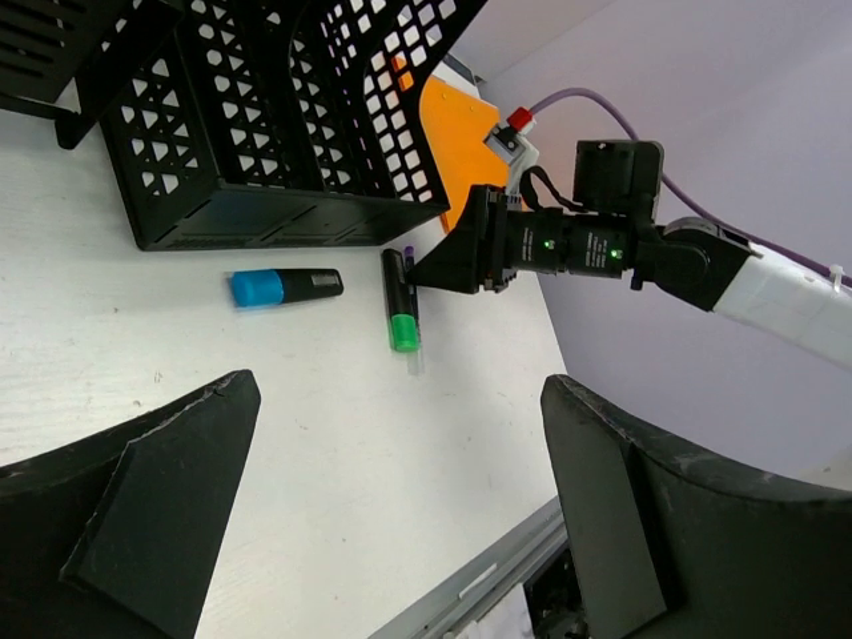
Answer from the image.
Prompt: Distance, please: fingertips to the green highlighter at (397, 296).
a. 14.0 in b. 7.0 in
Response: a

